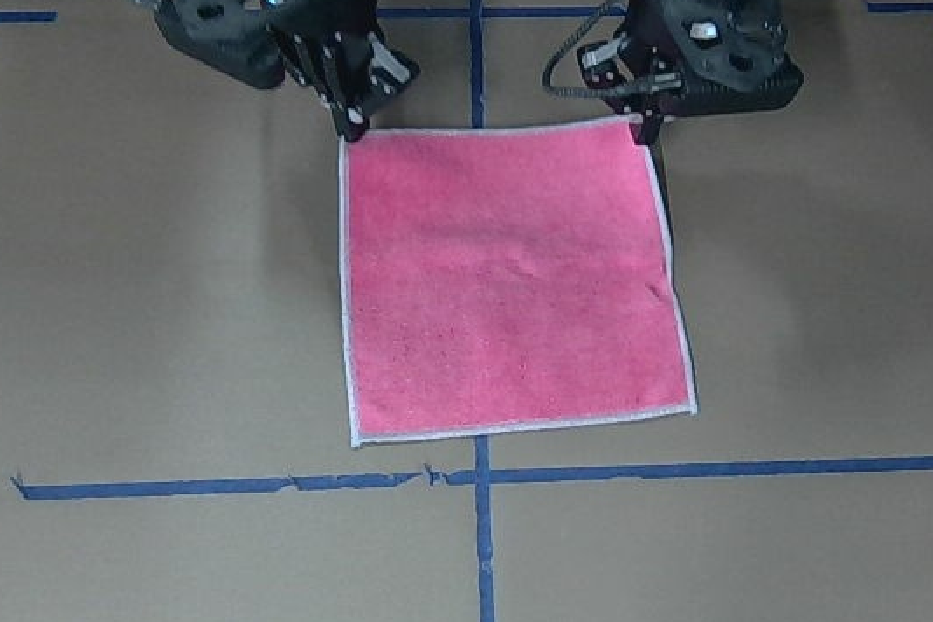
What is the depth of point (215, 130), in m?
0.935
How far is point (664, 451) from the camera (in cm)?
84.6
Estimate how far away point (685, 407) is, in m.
0.856
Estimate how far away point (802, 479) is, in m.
0.842
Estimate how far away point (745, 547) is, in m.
0.817
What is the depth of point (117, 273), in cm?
88.2
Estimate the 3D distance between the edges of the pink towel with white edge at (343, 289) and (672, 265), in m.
0.245
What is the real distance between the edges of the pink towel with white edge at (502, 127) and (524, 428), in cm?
24.7
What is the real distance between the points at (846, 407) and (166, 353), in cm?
48.7
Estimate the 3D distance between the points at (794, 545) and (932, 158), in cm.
34.4
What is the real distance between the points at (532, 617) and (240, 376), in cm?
26.7
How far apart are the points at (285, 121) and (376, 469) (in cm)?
29.4
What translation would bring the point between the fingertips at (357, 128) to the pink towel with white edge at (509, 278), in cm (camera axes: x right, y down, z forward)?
10.8, 10.7, 2.5
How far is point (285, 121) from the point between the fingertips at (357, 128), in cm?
10.1
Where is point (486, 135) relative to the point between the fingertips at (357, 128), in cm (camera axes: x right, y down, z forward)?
8.8, -0.8, 7.9
